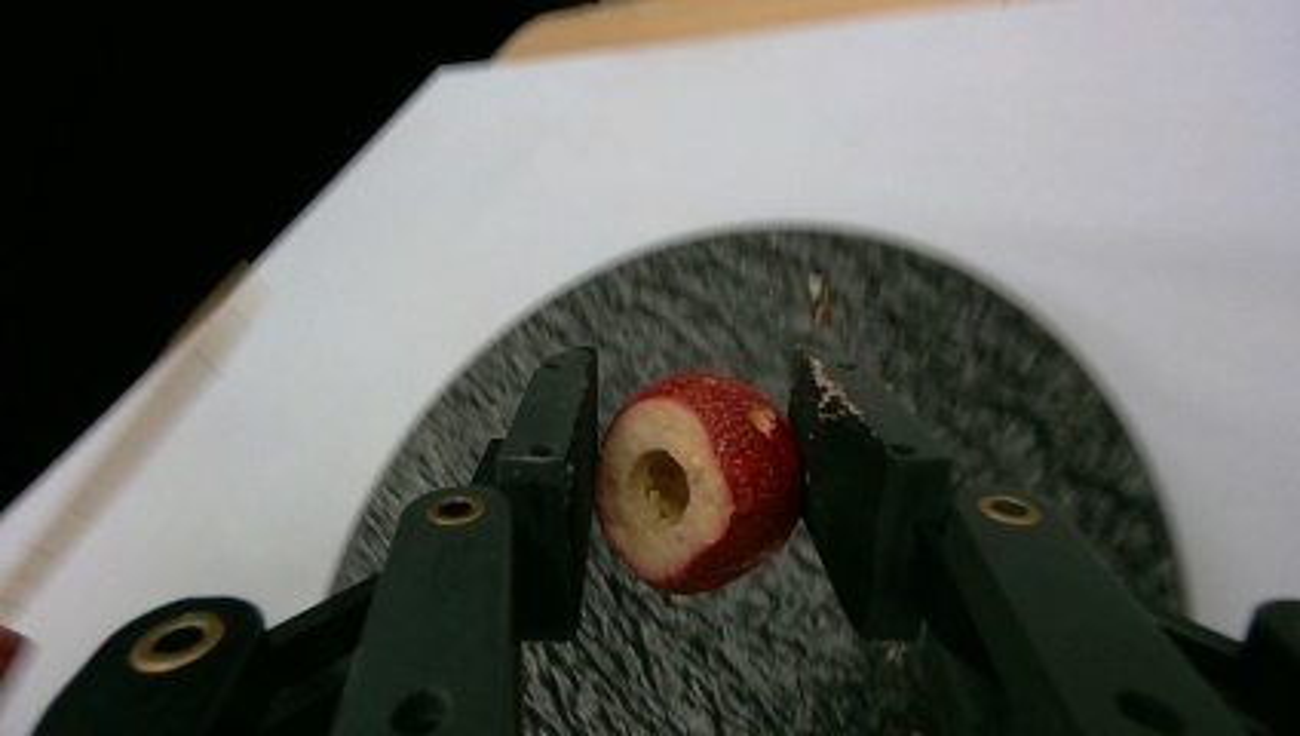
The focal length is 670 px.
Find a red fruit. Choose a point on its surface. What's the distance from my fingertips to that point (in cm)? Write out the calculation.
Where the fingertips would meet: at (701, 406), depth ~ 11.2 cm
Red fruit: at (697, 479), depth ~ 8.8 cm
Ahead = object depth - fingertip depth = 8.8 - 11.2 = -2.4 cm
Right of the fingertips ~ -0.2 cm
Down from the fingertips ~ 0.8 cm
Distance = sqrt(ahead**2 + right**2 + down**2) = sqrt((-2.4)**2 + (-0.2)**2 + 0.8**2) = 2.5 cm
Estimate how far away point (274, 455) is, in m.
0.30
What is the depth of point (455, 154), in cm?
41.2
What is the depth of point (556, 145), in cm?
36.0
